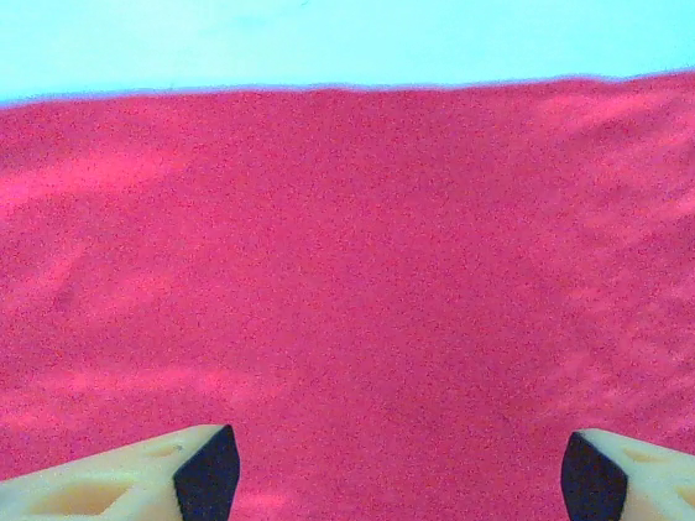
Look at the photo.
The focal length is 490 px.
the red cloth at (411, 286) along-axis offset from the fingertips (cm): 8.5
